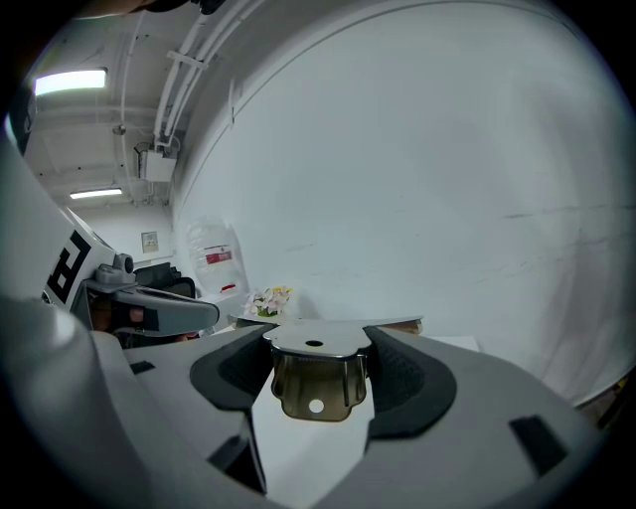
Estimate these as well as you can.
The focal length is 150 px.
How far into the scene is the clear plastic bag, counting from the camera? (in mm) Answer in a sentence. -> The camera is 820 millimetres from the clear plastic bag.
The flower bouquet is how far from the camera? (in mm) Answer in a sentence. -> It's roughly 484 millimetres from the lens.
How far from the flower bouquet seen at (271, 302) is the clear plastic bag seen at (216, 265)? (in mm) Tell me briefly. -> Just about 592 millimetres.
